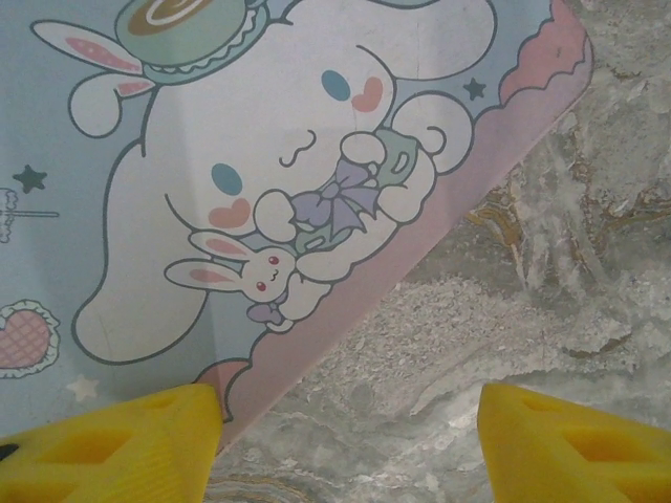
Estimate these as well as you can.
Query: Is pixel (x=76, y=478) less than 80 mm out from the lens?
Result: Yes
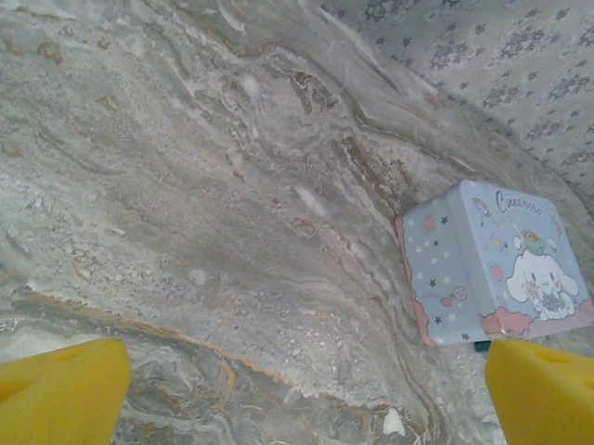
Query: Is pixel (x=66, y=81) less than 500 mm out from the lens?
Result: Yes
